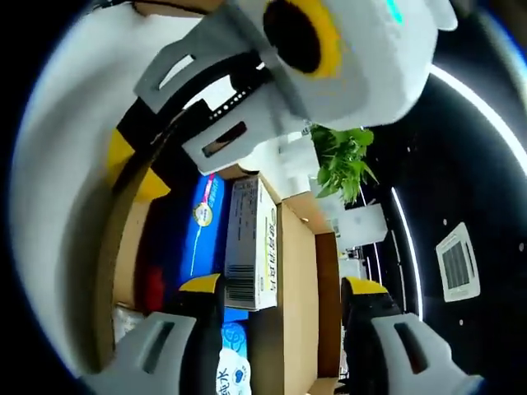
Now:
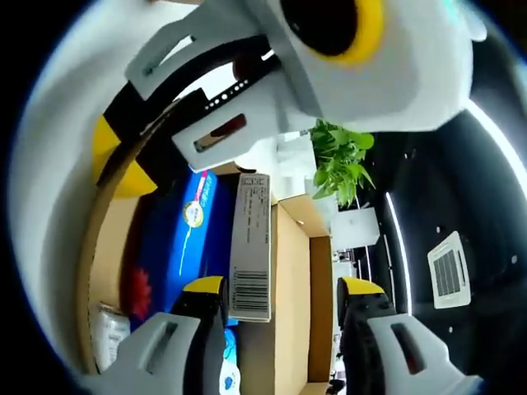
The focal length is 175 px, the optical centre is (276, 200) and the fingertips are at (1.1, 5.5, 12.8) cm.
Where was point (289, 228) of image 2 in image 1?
[294, 225]
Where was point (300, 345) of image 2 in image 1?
[308, 340]
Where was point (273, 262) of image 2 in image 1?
[279, 259]
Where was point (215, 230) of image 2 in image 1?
[223, 228]
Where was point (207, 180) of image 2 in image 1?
[213, 183]
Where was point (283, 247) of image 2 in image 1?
[289, 244]
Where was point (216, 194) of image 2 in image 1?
[224, 195]
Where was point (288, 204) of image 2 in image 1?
[292, 202]
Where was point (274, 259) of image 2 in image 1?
[280, 256]
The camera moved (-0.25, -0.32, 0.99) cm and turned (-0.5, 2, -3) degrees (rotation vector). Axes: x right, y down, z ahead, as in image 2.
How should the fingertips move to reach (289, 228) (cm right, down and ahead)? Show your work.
Match in image 1: (294, 225)
Lens distortion: small
Without the rotation = (294, 225) rotated by (0.5, -2, 3) degrees = (287, 224)
Parallax in y = 224 - 228 = -4 px, too small to triangulate
Estimated depth ~ 22.7 cm
Right of the camera = (x - centre x) * depth / focal length = (289 - 276) * 22.7 / 175 = 1.7 cm
Down from the camera = (y - centre y) * depth / focal length = (228 - 200) * 22.7 / 175 = 3.6 cm
Offset = (right, down, depth) - fingertips = (1.7, 3.6, 22.7) - (1.1, 5.5, 12.8) = (0.6, -1.9, 9.9) cm
Would the fingertips close on that exact spot? no
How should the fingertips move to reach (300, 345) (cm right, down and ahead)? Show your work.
Match in image 1: (308, 340)
Lens distortion: too large to triangulate
Estimated depth ~ 18.1 cm
Right of the camera ~ 3.3 cm
Down from the camera ~ 20.4 cm
Offset = (right, down, depth) - fingertips = (3.3, 20.4, 18.1) - (1.1, 5.5, 12.8) = (2.2, 14.9, 5.3) cm
Would the fingertips close on that exact spot? no
